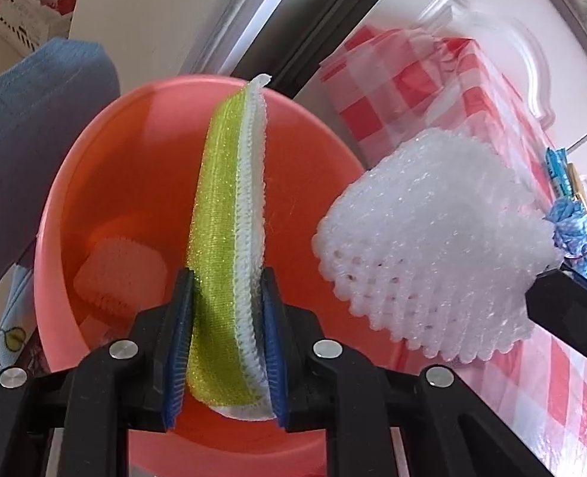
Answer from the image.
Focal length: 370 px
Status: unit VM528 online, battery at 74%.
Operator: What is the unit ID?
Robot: The unit ID is VM528.
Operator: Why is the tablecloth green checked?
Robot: The checked tablecloth is actually red and white, not green.
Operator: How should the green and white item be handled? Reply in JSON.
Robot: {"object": "green and white item", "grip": "gentle pinch on both sides", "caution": "it looks soft, so avoid squeezing hard"}
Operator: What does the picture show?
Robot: Black gripper fingers hold a green and white sponge-like item over a reddish-orange container, with a white bumpy object and a red checked cloth to the right.
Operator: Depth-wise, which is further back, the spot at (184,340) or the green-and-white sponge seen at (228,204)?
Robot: green-and-white sponge seen at (228,204)
